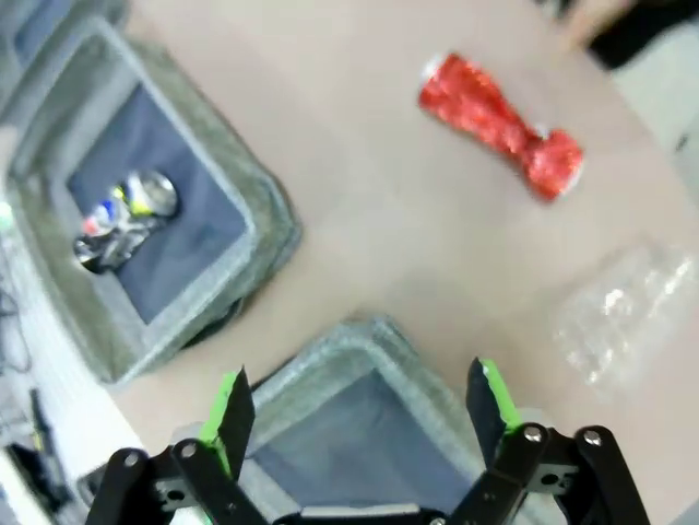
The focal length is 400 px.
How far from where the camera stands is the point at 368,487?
32.2 centimetres

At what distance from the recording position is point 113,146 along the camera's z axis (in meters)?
0.35

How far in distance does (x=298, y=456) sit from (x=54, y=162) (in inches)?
16.37

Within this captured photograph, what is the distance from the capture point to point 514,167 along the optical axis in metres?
0.28

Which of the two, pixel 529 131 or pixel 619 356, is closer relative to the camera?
pixel 529 131

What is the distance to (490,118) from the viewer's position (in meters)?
0.24

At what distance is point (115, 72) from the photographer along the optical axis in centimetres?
33.0

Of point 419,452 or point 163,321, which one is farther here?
point 163,321

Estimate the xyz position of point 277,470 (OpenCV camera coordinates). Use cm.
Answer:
(-6.5, 18.7, 33.9)

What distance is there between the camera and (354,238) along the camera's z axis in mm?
314

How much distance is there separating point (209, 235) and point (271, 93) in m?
0.14

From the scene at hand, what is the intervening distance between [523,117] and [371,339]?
0.21 metres

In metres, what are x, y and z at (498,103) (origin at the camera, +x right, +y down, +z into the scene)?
(0.103, -0.114, 0.241)

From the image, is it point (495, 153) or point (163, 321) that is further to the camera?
point (163, 321)

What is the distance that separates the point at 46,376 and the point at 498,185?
2.727 feet

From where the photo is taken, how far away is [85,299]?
347 millimetres

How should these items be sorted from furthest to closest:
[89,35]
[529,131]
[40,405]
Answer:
[40,405] → [89,35] → [529,131]

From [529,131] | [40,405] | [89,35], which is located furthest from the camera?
[40,405]

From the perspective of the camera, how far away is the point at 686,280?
25.2cm

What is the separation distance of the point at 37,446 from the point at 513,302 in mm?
938

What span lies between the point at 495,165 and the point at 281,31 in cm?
22.3

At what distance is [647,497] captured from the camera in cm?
26.8

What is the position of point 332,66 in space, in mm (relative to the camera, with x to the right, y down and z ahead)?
(-12, -173, 307)
